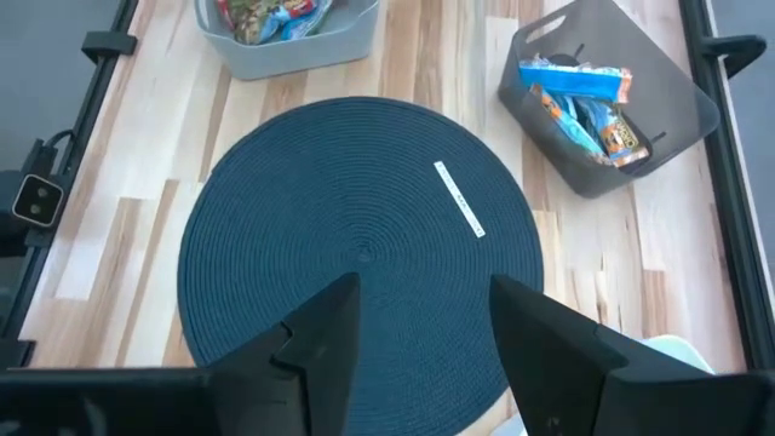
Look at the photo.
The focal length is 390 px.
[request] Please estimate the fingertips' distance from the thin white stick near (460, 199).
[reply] ~33.9 cm
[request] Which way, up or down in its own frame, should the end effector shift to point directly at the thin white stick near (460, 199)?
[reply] down
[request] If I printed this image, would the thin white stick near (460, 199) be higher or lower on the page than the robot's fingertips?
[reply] higher
